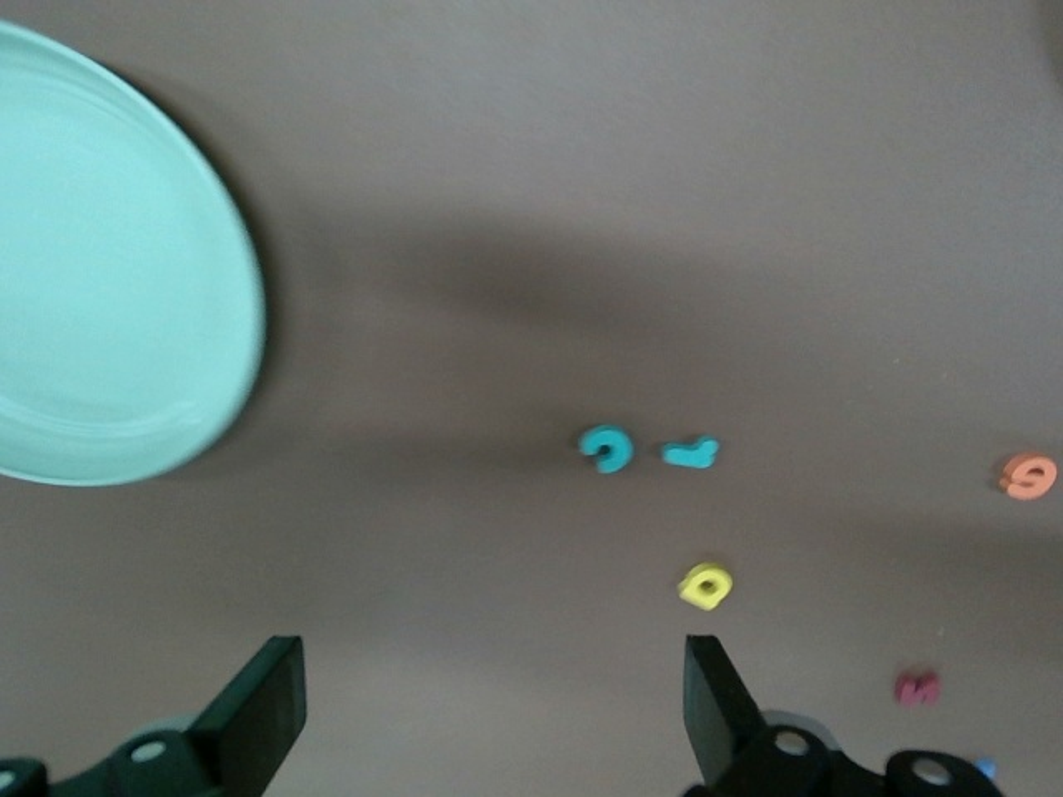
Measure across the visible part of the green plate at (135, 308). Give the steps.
Real span ≈ 17.6 cm
Edges: (132, 88), (132, 480)
Span in pixels = 480 - 88 = 392 px
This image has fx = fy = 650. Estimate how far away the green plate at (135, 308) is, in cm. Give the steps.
Depth = focal length * real span / span in pixels = 650 * 17.6 / 392 = 29.2 cm
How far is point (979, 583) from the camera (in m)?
0.38
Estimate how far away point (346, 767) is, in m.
0.43
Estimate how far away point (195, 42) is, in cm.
26.4
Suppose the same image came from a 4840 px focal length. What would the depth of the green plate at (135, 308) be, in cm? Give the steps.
Depth = focal length * real span / span in pixels = 4840 * 17.6 / 392 = 217.3 cm
